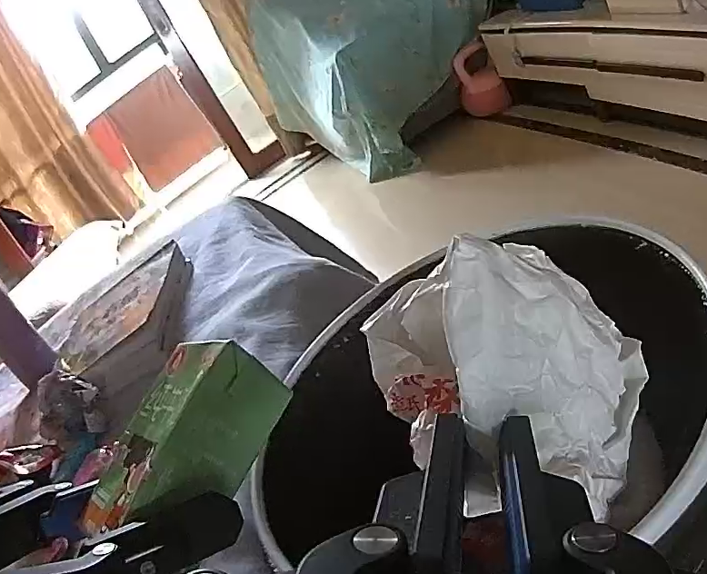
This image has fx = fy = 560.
### Along the viewing direction, how far away is the crumpled white bag at pixel (516, 353), in centimetres? A rough figure will do.
13 centimetres

### need distance the crumpled white bag at pixel (516, 353) to the surface at (630, 126)
[centimetres] A rough figure will do.
141 centimetres

### Find out if the surface at (263, 6) is farther than 100 centimetres from the camera
True or false?
true

### Distance from camera to the surface at (181, 141): does it exceed 200 centimetres? True or false?
true

